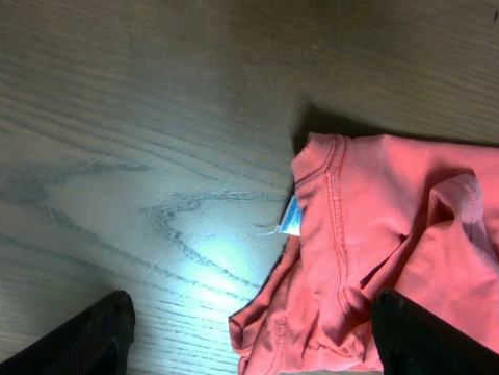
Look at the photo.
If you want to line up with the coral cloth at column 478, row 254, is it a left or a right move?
Right.

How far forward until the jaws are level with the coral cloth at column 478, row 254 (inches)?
4.2 in.

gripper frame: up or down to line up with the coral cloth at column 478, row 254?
Down.

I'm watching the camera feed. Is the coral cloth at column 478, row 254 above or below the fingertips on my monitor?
Above.

